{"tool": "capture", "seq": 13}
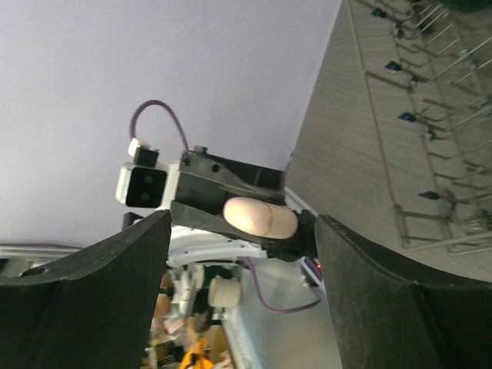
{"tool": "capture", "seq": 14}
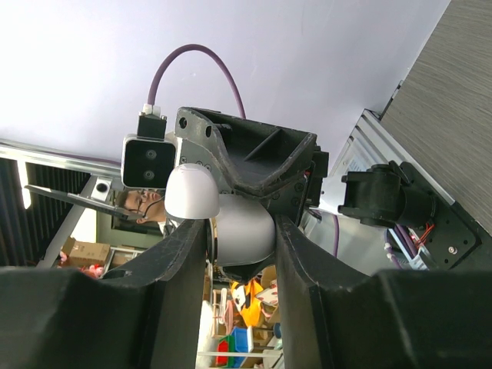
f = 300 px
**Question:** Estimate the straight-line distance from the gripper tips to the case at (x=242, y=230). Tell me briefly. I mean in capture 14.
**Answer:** The case at (x=242, y=230) is 2.4 cm away.

